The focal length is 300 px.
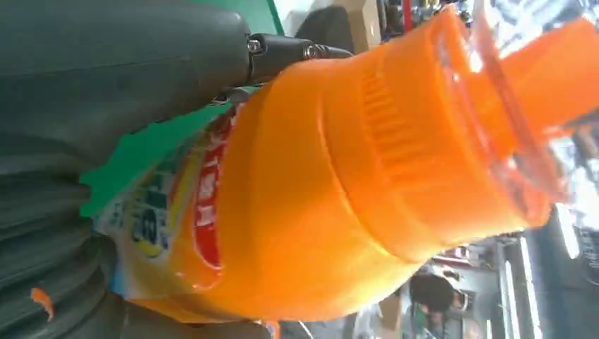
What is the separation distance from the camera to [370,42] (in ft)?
3.068
